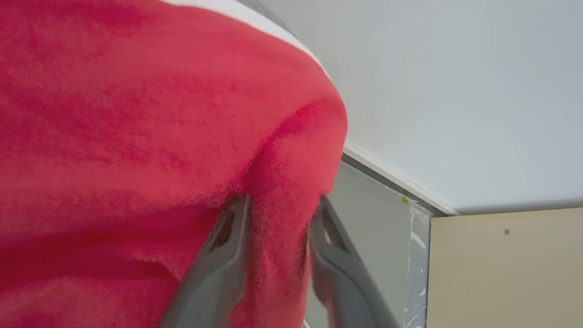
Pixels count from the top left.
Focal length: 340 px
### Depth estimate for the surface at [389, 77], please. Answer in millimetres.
~488 millimetres

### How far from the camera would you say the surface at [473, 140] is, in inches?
~22.1 inches

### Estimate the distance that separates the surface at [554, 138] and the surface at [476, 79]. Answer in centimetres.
~18.3 centimetres

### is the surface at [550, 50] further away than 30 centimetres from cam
Yes

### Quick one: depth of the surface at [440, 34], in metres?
~0.415 metres

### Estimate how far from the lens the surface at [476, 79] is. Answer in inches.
~18.0 inches

